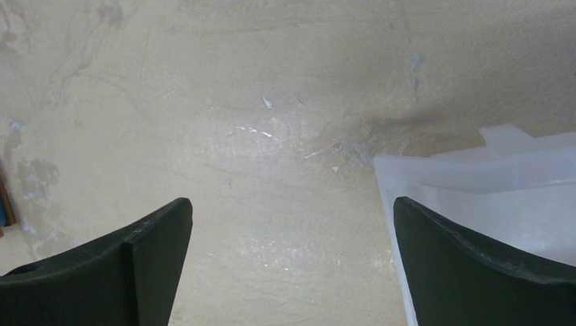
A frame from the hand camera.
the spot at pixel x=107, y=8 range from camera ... 0.248m
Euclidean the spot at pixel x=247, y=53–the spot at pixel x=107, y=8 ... 0.116m
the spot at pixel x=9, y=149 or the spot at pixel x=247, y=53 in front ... the spot at pixel x=247, y=53
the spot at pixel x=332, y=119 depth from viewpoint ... 0.204m
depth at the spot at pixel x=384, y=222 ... 0.205m
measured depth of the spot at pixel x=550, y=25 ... 0.155m
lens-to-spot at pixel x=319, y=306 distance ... 0.237m
